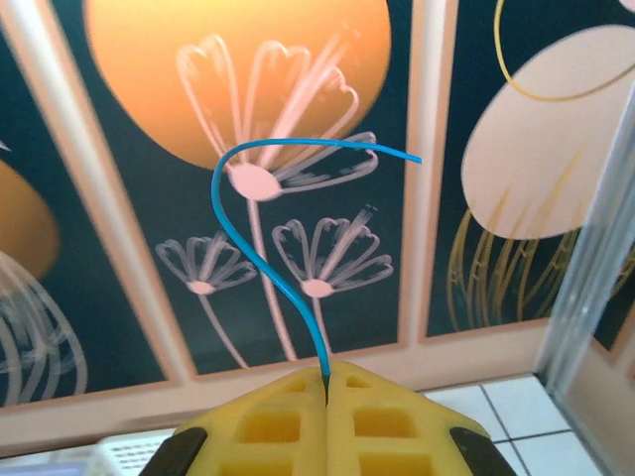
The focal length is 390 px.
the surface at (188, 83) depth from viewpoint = 363 mm
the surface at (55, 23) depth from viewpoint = 324 mm
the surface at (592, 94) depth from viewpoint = 422 mm
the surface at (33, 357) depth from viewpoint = 520 mm
